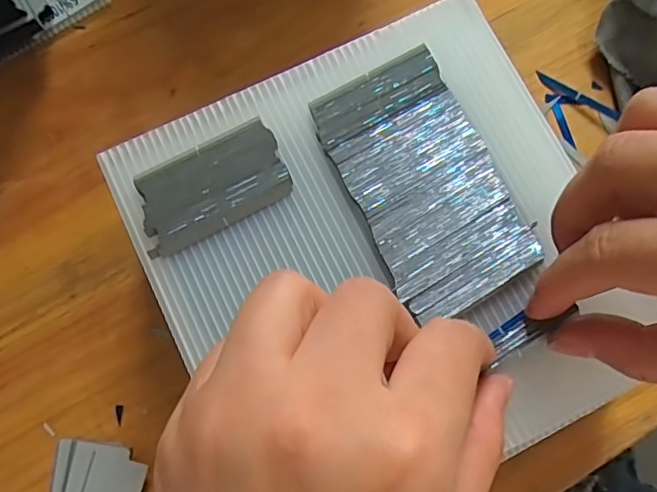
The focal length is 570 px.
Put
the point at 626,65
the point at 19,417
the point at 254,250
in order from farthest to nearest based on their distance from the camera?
the point at 626,65, the point at 19,417, the point at 254,250

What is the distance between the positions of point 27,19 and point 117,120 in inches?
2.31

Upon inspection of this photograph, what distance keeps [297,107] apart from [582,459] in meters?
0.198

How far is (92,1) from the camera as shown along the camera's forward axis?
286mm

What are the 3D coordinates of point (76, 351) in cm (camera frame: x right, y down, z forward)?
(-11.4, 4.8, 25.6)

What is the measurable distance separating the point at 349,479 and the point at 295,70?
15.8 cm

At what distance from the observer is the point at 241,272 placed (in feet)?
0.674

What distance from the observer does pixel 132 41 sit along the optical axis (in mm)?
284

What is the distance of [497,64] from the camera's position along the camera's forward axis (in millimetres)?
223

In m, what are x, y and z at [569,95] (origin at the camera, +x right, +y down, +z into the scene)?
(0.121, -0.075, 0.283)

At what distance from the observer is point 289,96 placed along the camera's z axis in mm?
219

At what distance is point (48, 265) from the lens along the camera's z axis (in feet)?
0.866

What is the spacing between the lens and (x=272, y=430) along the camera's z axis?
123mm

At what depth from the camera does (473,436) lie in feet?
0.553

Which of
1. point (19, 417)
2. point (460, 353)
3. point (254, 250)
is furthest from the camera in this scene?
point (19, 417)

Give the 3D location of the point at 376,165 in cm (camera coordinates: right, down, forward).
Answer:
(1.8, -3.0, 21.0)

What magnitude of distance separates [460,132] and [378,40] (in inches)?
2.01

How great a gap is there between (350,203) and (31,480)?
18.4 cm

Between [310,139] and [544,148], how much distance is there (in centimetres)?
9.0

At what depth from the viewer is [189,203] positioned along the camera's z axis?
207mm

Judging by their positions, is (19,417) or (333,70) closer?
(333,70)

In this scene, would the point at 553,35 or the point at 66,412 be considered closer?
the point at 66,412
